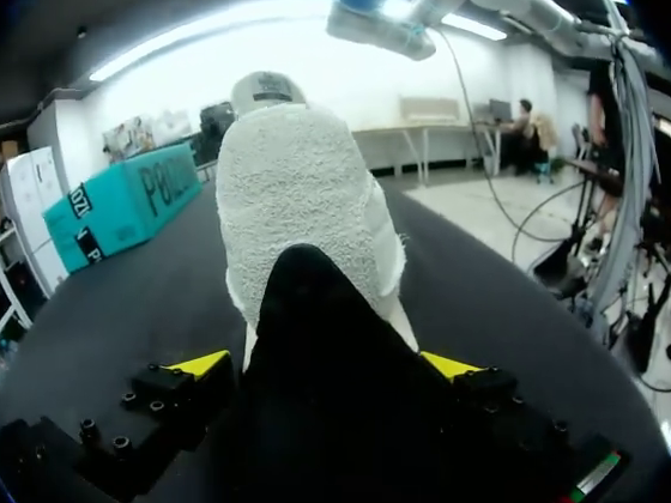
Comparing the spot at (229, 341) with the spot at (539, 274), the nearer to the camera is the spot at (229, 341).
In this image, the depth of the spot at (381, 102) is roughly 289cm.
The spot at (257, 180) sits 9cm from the camera.
